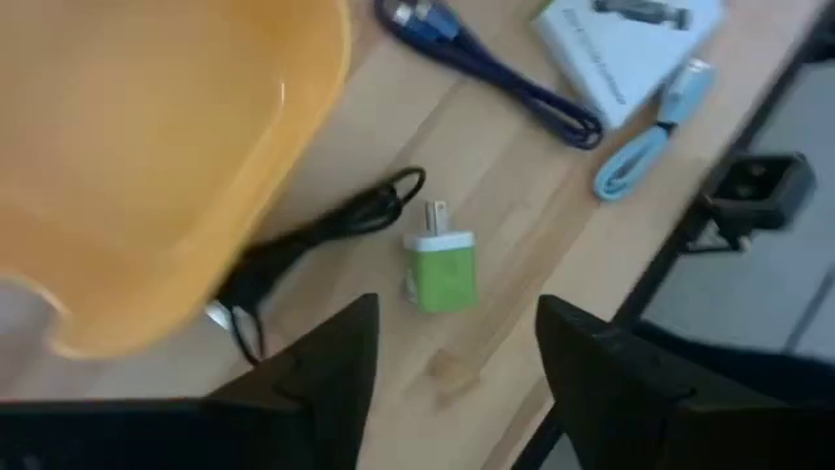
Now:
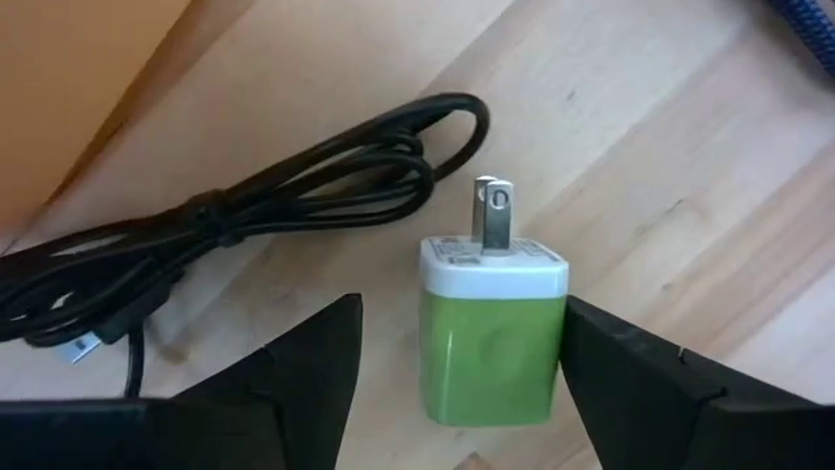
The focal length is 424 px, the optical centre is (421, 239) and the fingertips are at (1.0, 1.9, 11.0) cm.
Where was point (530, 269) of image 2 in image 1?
[458, 235]
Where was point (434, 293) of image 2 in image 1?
[419, 251]
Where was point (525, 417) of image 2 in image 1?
[465, 301]
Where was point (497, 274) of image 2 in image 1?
[445, 239]
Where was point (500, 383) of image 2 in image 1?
[452, 287]
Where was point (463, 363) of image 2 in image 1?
[435, 280]
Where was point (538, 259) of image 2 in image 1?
[461, 231]
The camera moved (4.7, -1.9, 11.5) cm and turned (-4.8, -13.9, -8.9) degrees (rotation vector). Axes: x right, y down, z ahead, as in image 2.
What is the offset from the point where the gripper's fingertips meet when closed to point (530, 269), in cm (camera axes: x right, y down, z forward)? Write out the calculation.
Match in image 1: (458, 235)
Lens distortion: small
With the camera's turn undone = (458, 235) rotated by (4.8, 13.9, 8.9) degrees = (569, 213)
Shift in y = 213 − 269 = -56 px
Pixels from centre = 213 − 239 = -26 px
Depth = (focal length × move down − pixels from centre × move ahead) ÷ shift = (424 × (-1.9) − (-26) × 11.5) ÷ (-56) = (-805.6 − (-299)) ÷ (-56) = -506.6 ÷ (-56) = 9.0 cm
Right of the camera = (x − centre x) × depth ÷ focal length = (530 − 421) × 9.0 ÷ 424 = 2.3 cm
Down from the camera = (y − centre y) × depth ÷ focal length = (269 − 239) × 9.0 ÷ 424 = 0.6 cm
Offset = (right, down, depth) − fingertips = (2.3, 0.6, 9.0) − (1.0, 1.9, 11.0) = (1.3, -1.3, -2.0) cm
Would closing now pinch that exact spot? no
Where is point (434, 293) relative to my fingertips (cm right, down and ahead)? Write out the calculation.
Match in image 1: (419, 251)
Lens distortion: small
With the camera's turn undone = (419, 251) rotated by (4.8, 13.9, 8.9) degrees = (524, 223)
Shift in x = 524 − 434 = 90 px
Pixels from centre = 524 − 421 = 103 px
Depth = (focal length × move right − pixels from centre × move ahead) ÷ shift = (424 × 4.7 − 103 × 11.5) ÷ 90 = (1992.8 − 1184.5) ÷ 90 = 808.3 ÷ 90 = 9.0 cm
Right of the camera = (x − centre x) × depth ÷ focal length = (434 − 421) × 9.0 ÷ 424 = 0.3 cm
Down from the camera = (y − centre y) × depth ÷ focal length = (293 − 239) × 9.0 ÷ 424 = 1.1 cm
Offset = (right, down, depth) − fingertips = (0.3, 1.1, 9.0) − (1.0, 1.9, 11.0) = (-0.7, -0.8, -2.0) cm
Would closing now pinch that exact spot? maybe
